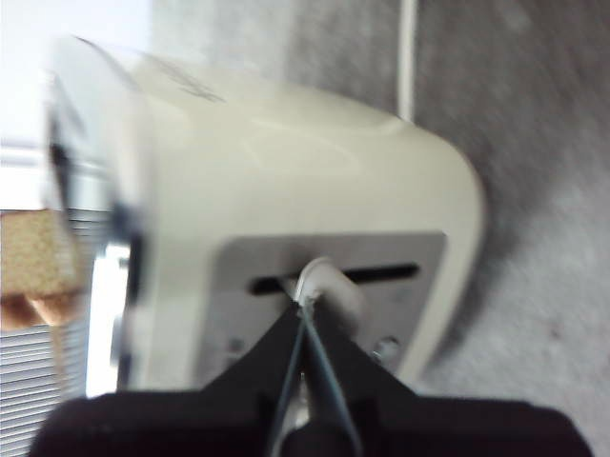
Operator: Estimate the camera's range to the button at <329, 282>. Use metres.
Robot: The camera is 0.142 m from the button at <329, 282>.
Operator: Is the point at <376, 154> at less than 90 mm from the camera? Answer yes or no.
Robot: no
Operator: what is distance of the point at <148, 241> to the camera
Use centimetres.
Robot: Roughly 12.1 cm from the viewpoint.
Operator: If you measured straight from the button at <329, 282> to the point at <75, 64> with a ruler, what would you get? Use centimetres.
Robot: About 13.7 cm.
